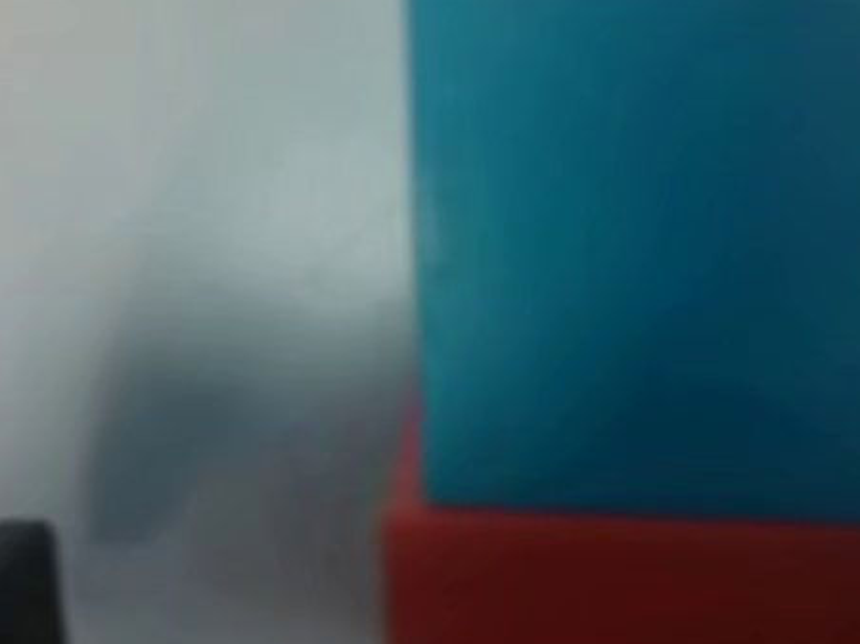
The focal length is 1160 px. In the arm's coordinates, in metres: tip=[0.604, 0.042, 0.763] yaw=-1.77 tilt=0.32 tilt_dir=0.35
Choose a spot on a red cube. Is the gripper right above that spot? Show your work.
Red cube: pixel (669, 623)
Where the gripper would land: (412, 550)
Offset right in the picture ≈ 0.022 m
Offset up in the picture ≈ 0.011 m, after correcting for the viewing angle (in raw pixels, the point is below the landing spot)
Picture right, in the arm's axes = (cos(yaw), sin(yaw)) = (cos(-1.77), sin(-1.77)) = (-0.198, -0.980)
Picture up, in the arm's axes = (-sin(yaw), cos(yaw)) = (0.980, -0.198)
Move = offset right · picture right + offset up · picture up = 0.022 · (-0.198, -0.980) + 0.011 · (0.980, -0.198) = (0.006, -0.024) m
New position = tip + move = (0.604, 0.042) + (0.006, -0.024) = (0.610, 0.018) m
Distance to move = √(0.006² + (-0.024)²) = 0.025 m
Lined up (within 0.02 m)? 0.025 ≥ 0.02, so no
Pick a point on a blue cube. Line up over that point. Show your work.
Blue cube: pixel (698, 232)
Where the gripper would land: (412, 550)
Offset right in the picture ≈ 0.023 m
Offset up in the picture ≈ 0.037 m
Picture right, in the arm's axes = (cos(yaw), sin(yaw)) = (cos(-1.77), sin(-1.77)) = (-0.198, -0.980)
Picture up, in the arm's axes = (-sin(yaw), cos(yaw)) = (0.980, -0.198)
Move = offset right · picture right + offset up · picture up = 0.023 · (-0.198, -0.980) + 0.037 · (0.980, -0.198) = (0.032, -0.030) m
New position = tip + move = (0.604, 0.042) + (0.032, -0.030) = (0.636, 0.012) m
Distance to move = √(0.032² + (-0.030)²) = 0.044 m
Lined up already (within 0.02 m)? 0.044 ≥ 0.02, so no
